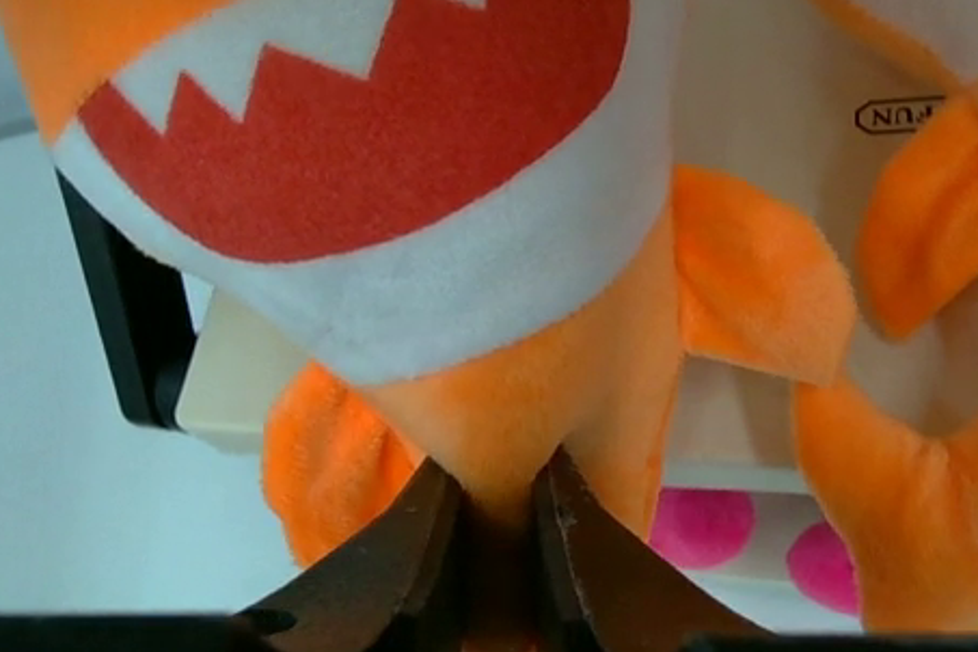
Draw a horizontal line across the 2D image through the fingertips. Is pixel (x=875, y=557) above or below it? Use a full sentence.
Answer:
In the 2D image, pixel (x=875, y=557) is below the fingertips.
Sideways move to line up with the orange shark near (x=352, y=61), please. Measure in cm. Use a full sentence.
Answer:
The sideways correction needed to align the end effector with the orange shark near (x=352, y=61) is 1.5 cm to the left.
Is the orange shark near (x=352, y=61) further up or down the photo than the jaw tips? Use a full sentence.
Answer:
The orange shark near (x=352, y=61) is further up in the photo.
